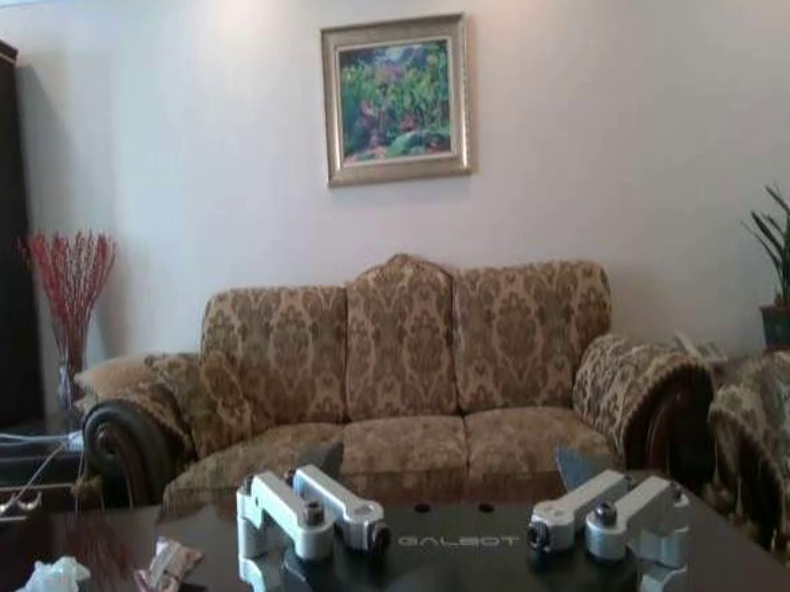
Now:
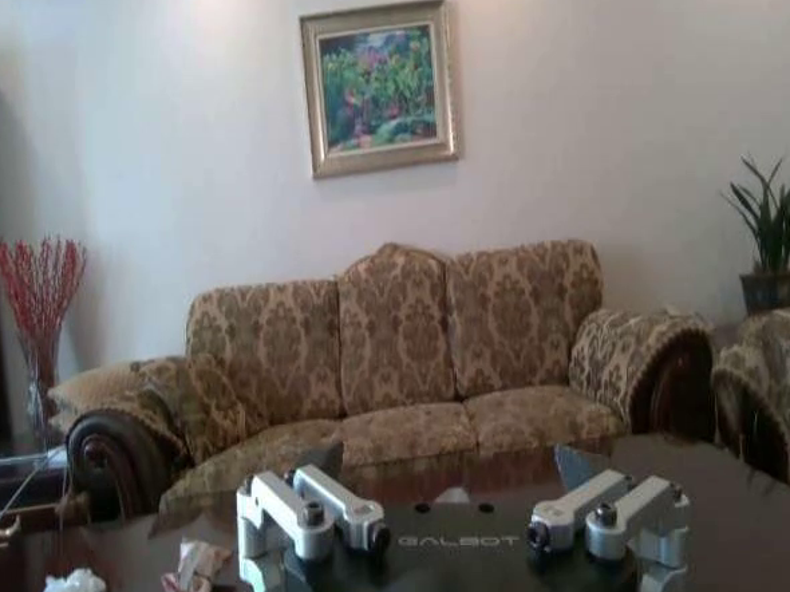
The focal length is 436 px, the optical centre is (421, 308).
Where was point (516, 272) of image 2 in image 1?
[522, 291]
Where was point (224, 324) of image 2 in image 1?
[237, 324]
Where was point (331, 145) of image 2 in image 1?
[347, 155]
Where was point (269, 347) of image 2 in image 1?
[278, 349]
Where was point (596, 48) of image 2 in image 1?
[616, 67]
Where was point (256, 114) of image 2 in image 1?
[276, 122]
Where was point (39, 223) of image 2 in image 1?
[74, 217]
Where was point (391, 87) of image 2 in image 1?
[407, 100]
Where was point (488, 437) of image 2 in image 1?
[479, 457]
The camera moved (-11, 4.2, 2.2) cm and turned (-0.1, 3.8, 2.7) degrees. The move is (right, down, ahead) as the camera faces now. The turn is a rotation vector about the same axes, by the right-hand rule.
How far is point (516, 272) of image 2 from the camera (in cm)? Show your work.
Same point in image 1: (522, 291)
Lens distortion: small, but non-square pixels can throw off triangulation
Depth ≈ 205.1 cm
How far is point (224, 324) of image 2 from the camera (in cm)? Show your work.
Same point in image 1: (237, 324)
Lens distortion: small
With the camera's turn undone = (237, 324) rotated by (0.1, -3.8, -2.7) degrees = (203, 333)
Disparity in x = 203 − 224 = -21 px
Pixels from centre = 203 − 421 = -218 px
Depth = (focal length × move right − pixels from centre × move ahead) / disparity = (436 × (-11) − (-218) × 2.2) / (-21) = (-4796 − (-479.6)) / (-21) = -4316.4 / (-21) = 205.5 cm
